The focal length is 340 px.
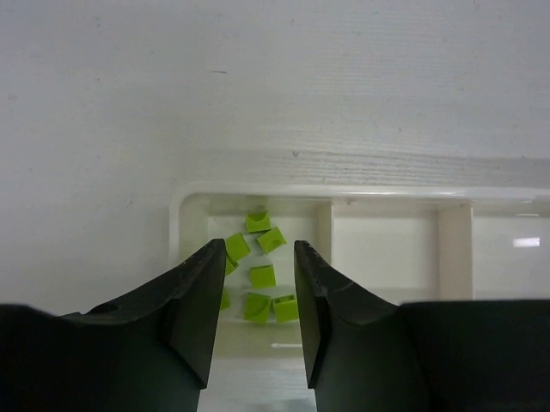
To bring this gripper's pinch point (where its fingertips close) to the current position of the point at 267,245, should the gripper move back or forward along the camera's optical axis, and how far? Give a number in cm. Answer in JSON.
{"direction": "forward", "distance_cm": 7.2}

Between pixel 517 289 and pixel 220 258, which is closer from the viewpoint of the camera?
pixel 220 258

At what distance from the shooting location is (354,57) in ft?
0.822

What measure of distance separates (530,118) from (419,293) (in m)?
0.160

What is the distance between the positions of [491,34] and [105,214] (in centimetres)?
31.9

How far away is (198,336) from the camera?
9.9cm

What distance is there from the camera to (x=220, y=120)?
24.4 centimetres

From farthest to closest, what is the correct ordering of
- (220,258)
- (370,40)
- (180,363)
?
(370,40) → (220,258) → (180,363)

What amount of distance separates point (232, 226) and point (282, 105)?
96 millimetres

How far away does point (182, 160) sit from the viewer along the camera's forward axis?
0.241 metres

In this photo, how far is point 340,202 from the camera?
0.673 feet

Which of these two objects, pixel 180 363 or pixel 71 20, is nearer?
pixel 180 363

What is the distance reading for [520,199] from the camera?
0.618 ft

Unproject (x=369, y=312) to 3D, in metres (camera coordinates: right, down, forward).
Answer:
(0.020, 0.022, 0.072)

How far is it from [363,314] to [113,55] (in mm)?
261

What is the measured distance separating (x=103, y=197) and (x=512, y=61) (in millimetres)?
322

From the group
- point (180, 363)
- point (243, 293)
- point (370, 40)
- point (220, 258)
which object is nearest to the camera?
point (180, 363)

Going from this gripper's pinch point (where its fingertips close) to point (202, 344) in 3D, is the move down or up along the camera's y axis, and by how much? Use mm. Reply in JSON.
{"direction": "down", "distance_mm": 26}

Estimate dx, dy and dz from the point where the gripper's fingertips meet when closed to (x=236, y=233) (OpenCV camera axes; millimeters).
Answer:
(-22, -1, 81)

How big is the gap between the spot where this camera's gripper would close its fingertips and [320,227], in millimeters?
89

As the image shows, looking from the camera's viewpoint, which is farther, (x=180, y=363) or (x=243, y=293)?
(x=243, y=293)

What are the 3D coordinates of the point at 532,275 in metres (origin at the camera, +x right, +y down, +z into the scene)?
(0.187, 0.047, 0.244)

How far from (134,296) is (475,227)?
0.241 meters

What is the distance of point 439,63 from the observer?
0.253 meters

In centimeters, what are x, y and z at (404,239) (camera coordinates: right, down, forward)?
(9.1, 2.1, 24.0)

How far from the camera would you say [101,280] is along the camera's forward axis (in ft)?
0.768

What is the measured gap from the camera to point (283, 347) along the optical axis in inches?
9.29
